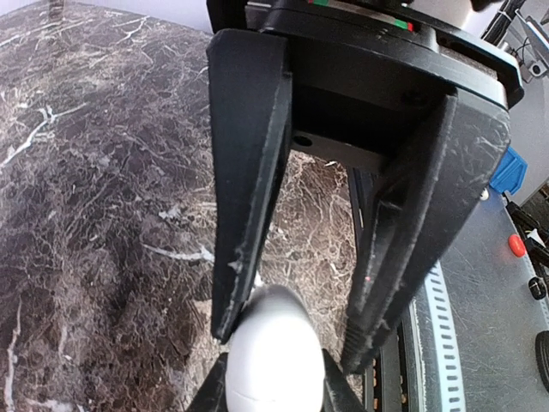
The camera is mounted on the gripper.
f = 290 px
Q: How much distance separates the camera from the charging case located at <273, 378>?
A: 0.057 meters
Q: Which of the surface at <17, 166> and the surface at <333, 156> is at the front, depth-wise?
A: the surface at <333, 156>
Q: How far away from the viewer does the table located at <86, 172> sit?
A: 0.212 meters
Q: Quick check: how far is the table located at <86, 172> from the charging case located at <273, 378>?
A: 0.227 meters
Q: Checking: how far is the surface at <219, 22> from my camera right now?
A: 0.077 meters
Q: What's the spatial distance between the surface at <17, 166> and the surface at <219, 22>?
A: 0.226 meters
